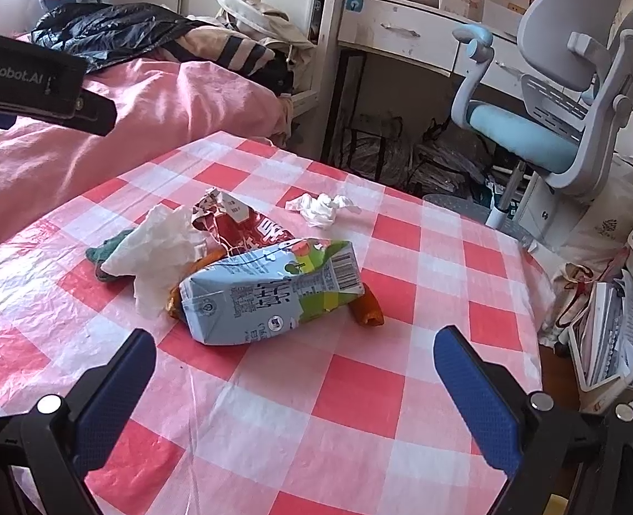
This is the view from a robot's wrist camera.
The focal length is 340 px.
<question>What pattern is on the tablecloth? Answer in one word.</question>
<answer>Checkered</answer>
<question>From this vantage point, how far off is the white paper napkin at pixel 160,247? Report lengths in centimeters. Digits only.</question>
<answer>25.7</answer>
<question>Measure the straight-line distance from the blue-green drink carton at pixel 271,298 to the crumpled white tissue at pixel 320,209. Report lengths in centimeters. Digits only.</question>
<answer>16.3</answer>
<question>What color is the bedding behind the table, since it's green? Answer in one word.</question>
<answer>Pink</answer>
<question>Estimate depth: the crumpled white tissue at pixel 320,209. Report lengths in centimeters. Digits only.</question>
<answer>36.3</answer>
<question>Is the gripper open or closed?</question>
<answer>The gripper is open, with its two jaws spread wide apart.</answer>
